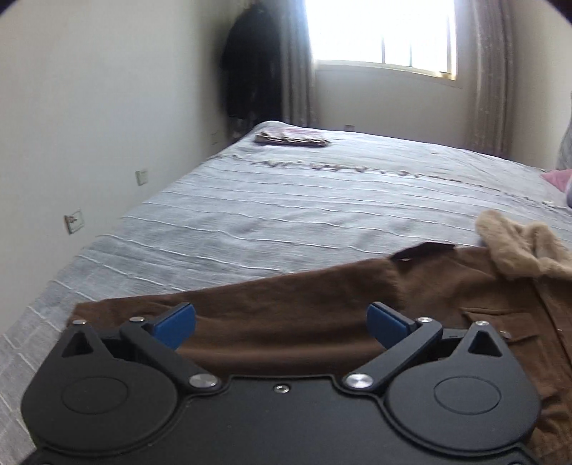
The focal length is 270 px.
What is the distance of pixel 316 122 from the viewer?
209.1cm

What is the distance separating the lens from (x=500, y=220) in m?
0.34

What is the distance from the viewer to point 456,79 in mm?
1601

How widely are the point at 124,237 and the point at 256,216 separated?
24.2cm

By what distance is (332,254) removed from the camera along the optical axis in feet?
1.24

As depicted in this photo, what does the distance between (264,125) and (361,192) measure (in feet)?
2.77

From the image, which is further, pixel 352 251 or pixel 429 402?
pixel 352 251

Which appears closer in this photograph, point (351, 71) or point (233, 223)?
point (233, 223)

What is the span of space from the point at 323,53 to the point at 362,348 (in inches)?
96.02

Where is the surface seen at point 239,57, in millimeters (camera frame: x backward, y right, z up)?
(-1647, -304, 1392)

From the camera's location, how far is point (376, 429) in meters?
0.04

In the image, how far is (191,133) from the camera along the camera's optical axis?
5.282 ft

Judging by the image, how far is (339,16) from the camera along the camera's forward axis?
5.477 ft

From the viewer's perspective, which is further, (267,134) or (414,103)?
(414,103)

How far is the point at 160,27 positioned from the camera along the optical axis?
1.03 m

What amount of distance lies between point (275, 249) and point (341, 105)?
2084 mm

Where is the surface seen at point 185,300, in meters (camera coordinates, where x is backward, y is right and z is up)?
(-0.291, -0.109, -0.069)

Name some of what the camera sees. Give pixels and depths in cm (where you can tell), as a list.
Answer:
- tan fur collar (525, 247)
- wall (89, 125): 83.8 cm
- folded cloth (291, 138): 99.4 cm
- grey bedspread (286, 215): 48.3 cm
- large brown jacket (447, 300): 25.5 cm
